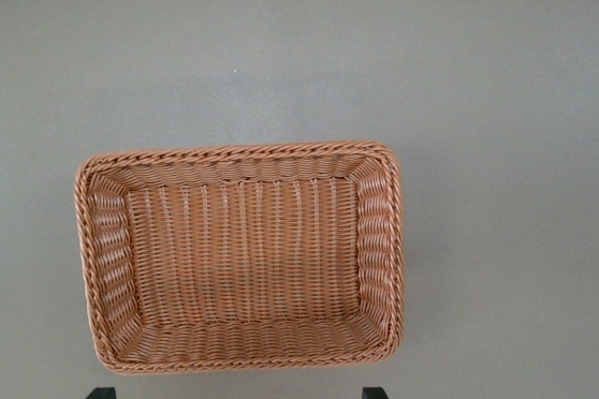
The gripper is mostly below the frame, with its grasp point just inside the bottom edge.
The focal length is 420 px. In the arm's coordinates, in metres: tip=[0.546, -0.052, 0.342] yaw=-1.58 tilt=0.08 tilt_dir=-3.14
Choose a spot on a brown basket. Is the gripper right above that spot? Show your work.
Brown basket: pixel (381, 247)
Spot straight below the gripper: (257, 245)
Offset right in the picture: about 0.137 m
Offset up in the picture: about 0.002 m
Picture right, in the arm's axes = (cos(yaw), sin(yaw)) = (cos(-1.58), sin(-1.58)) = (-0.009, -1.000)
Picture up, in the arm's axes = (-sin(yaw), cos(yaw)) = (1.000, -0.009)
Move = offset right * picture right + offset up * picture up = 0.137 * (-0.009, -1.000) + 0.002 * (1.000, -0.009) = (0.001, -0.137) m
Target = tip + move = (0.546, -0.052) + (0.001, -0.137) = (0.547, -0.189) m
Length of the move = sqrt(0.001^2 + (-0.137)^2) = 0.137 m
Lined up (within 0.02 m)? 0.137 >= 0.02, so no
